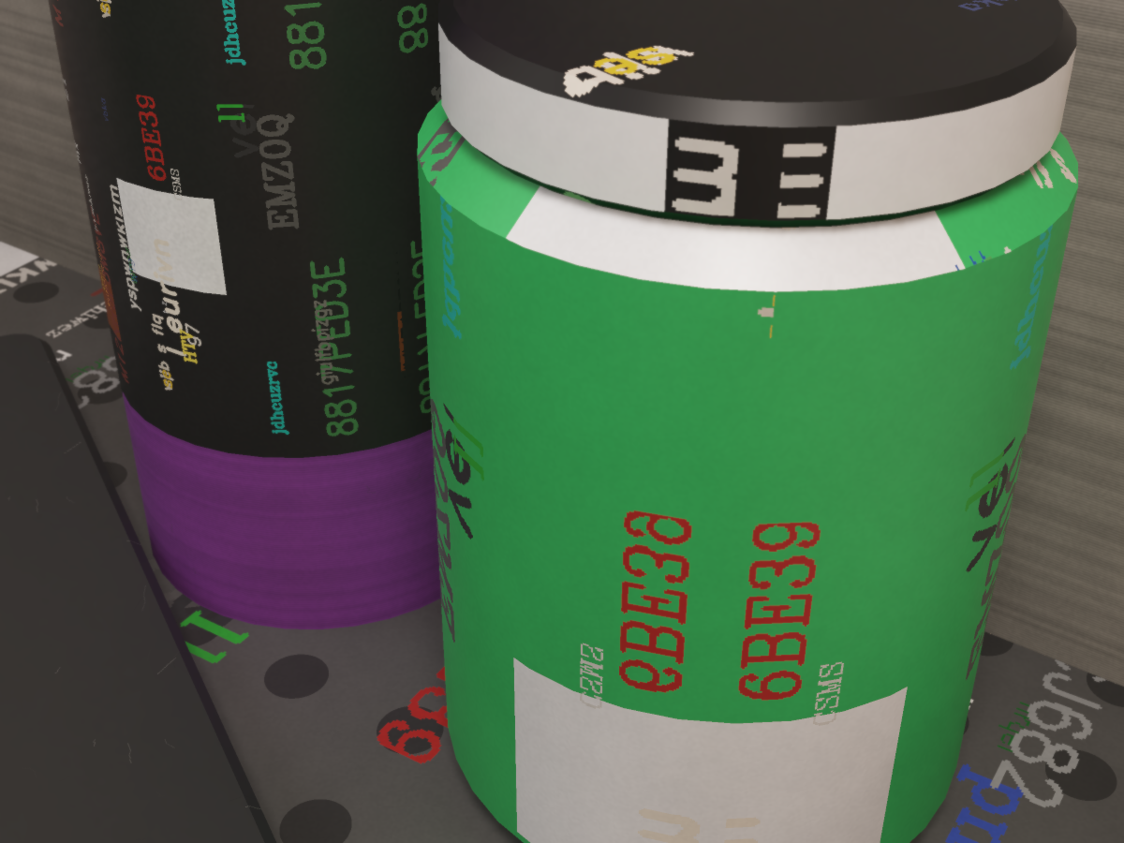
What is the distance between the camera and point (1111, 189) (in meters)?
0.231

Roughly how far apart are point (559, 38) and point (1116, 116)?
0.098 metres

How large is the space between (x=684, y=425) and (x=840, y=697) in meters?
0.051

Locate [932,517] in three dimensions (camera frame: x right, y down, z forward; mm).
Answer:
(48, 12, 192)

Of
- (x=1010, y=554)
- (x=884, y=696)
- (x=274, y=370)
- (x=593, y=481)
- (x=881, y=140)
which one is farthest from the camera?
(x=1010, y=554)

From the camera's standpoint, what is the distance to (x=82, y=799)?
23.3 centimetres

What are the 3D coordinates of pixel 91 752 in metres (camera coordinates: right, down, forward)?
(-0.076, 0.054, 0.242)

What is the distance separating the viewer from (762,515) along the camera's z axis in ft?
0.602

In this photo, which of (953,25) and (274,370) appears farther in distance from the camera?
(274,370)

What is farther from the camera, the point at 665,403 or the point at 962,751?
the point at 962,751

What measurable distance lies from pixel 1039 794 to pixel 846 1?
0.455ft

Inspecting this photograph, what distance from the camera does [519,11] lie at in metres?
0.185

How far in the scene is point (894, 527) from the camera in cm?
19.0

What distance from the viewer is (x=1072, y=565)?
267 millimetres

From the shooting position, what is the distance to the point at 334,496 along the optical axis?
26.9 cm

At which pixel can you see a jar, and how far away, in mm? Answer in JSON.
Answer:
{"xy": [732, 397], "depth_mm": 175}

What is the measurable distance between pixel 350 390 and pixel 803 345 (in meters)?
0.108

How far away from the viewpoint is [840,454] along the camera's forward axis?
0.180 metres
